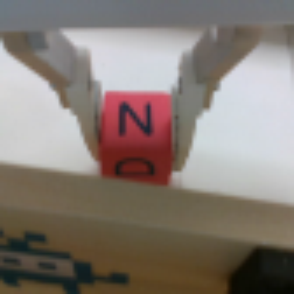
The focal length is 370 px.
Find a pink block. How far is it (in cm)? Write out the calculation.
Location: (138, 134)
Endpoints: (103, 138), (169, 138)
Size in the image = 169 − 103 = 66 px
Physical size ≈ 3.6 cm
Distance = focal length × physical size / size in the image = 370 × 3.6 / 66 = 20.2 cm
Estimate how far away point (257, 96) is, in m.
0.249
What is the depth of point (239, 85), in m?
0.253
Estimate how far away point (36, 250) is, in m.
0.151
